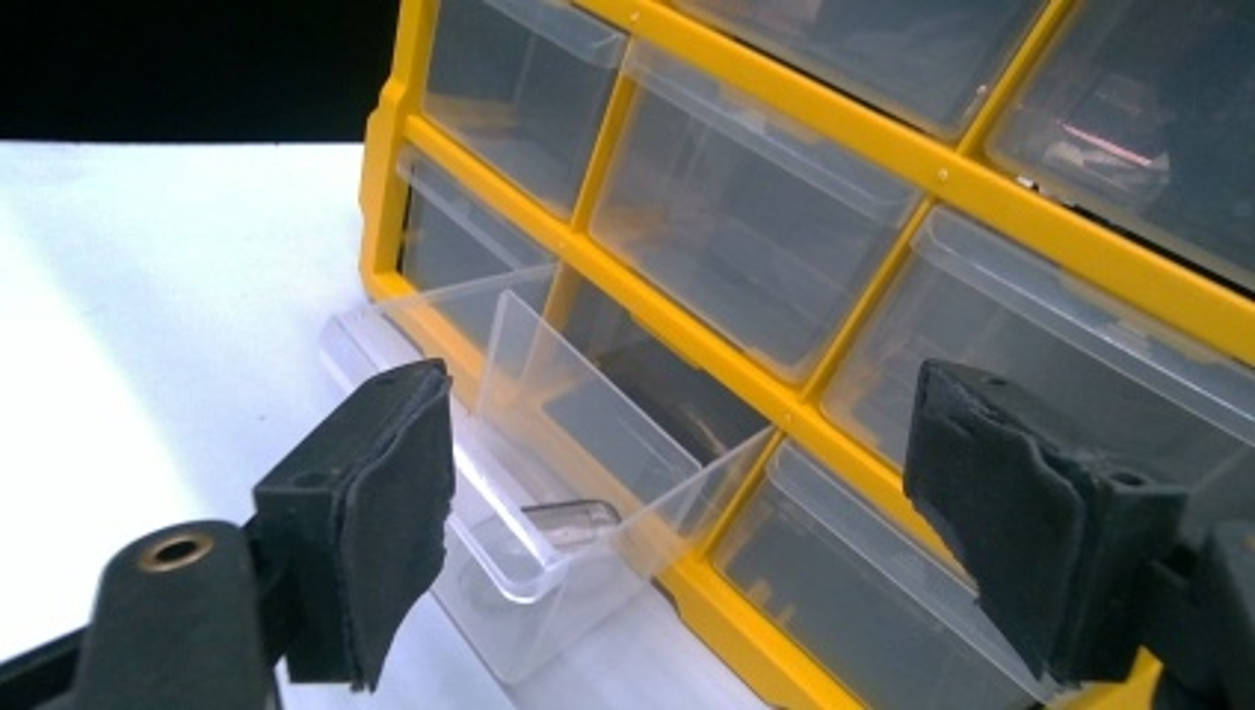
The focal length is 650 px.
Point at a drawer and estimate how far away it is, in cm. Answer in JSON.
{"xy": [747, 214], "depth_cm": 22.8}
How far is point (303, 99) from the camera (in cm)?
59.3
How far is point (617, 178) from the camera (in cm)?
26.1
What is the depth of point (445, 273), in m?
0.350
